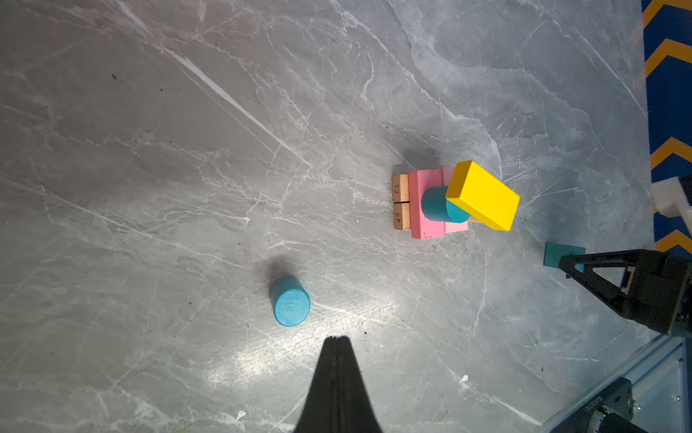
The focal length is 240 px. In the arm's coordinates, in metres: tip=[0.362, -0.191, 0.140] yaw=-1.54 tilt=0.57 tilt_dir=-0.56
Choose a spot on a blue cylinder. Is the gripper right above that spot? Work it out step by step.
Blue cylinder: pixel (289, 296)
Spot straight below the gripper: (289, 281)
Offset right in the picture: about -0.001 m
Offset up in the picture: about -0.009 m
Picture right, in the arm's axes = (cos(yaw), sin(yaw)) = (cos(-1.54), sin(-1.54)) = (0.031, -1.000)
Picture up, in the arm's axes = (-sin(yaw), cos(yaw)) = (1.000, 0.031)
Move = offset right * picture right + offset up * picture up = -0.001 * (0.031, -1.000) + (-0.009) * (1.000, 0.031) = (-0.009, 0.001) m
Goal = tip + move = (0.362, -0.191) + (-0.009, 0.001) = (0.353, -0.190) m
Distance to move = sqrt((-0.009)^2 + 0.001^2) = 0.009 m
Lined up (within 0.02 m)? 0.009 < 0.02, so yes
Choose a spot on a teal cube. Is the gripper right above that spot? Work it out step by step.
Teal cube: pixel (556, 250)
Spot straight below the gripper: (289, 281)
Offset right in the picture: about 0.359 m
Offset up in the picture: about 0.003 m
Picture right, in the arm's axes = (cos(yaw), sin(yaw)) = (cos(-1.54), sin(-1.54)) = (0.031, -1.000)
Picture up, in the arm's axes = (-sin(yaw), cos(yaw)) = (1.000, 0.031)
Move = offset right * picture right + offset up * picture up = 0.359 * (0.031, -1.000) + 0.003 * (1.000, 0.031) = (0.014, -0.359) m
Goal = tip + move = (0.362, -0.191) + (0.014, -0.359) = (0.376, -0.550) m
Distance to move = sqrt(0.014^2 + (-0.359)^2) = 0.359 m
Lined up (within 0.02 m)? 0.359 >= 0.02, so no
